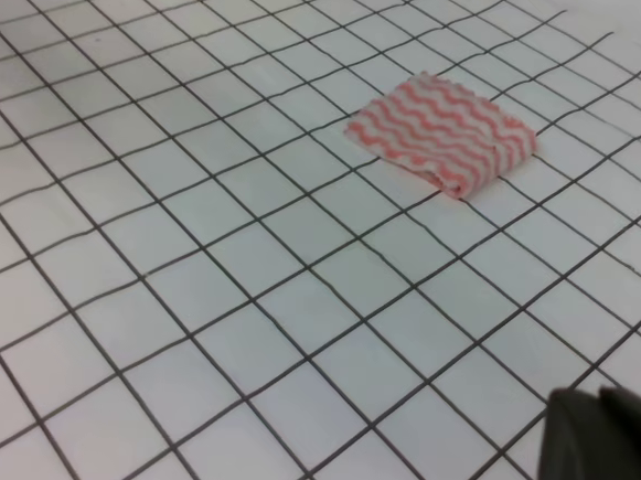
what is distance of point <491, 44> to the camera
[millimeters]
563

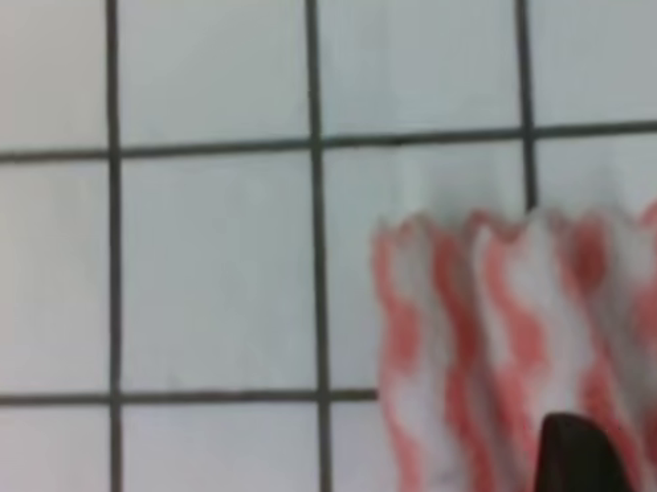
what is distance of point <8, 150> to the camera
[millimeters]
172

